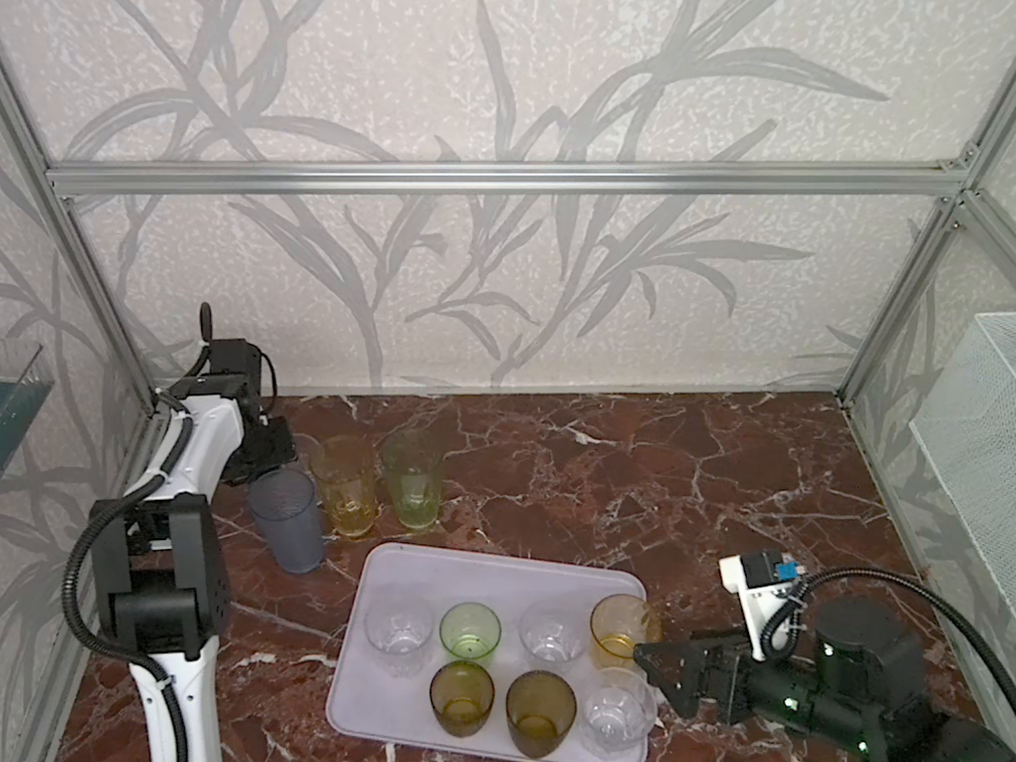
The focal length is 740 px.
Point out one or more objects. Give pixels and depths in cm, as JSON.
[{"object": "small green cup", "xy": [468, 629], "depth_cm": 93.0}, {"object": "small yellow cup", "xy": [613, 632], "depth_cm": 92.9}, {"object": "clear faceted cup", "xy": [400, 630], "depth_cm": 95.2}, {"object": "clear cup", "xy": [552, 637], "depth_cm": 95.5}, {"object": "tall yellow plastic cup", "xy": [352, 489], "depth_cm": 100.3}, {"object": "tall blue frosted cup", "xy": [290, 514], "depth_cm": 91.5}]
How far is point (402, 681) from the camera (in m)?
0.92
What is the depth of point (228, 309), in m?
1.15
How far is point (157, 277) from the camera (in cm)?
110.3
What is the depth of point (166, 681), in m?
0.62
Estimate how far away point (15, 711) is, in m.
0.93
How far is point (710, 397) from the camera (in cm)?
124.7
